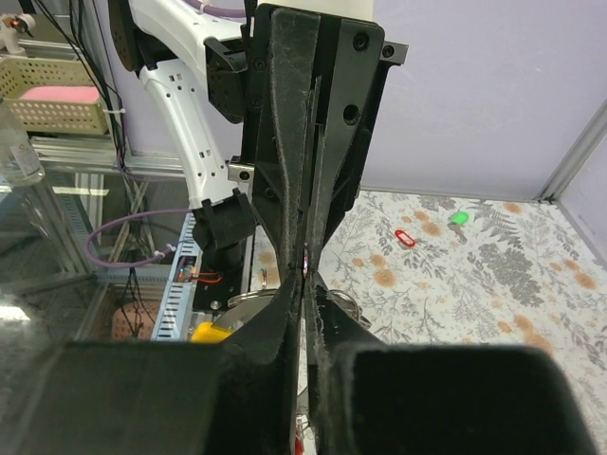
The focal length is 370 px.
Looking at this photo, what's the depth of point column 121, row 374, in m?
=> 0.033
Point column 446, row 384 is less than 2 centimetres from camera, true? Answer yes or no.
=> No.
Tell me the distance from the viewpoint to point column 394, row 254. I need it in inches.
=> 27.5
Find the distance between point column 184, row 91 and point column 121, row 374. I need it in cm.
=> 51.9
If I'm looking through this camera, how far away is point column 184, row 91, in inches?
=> 19.3
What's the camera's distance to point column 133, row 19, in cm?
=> 42.5
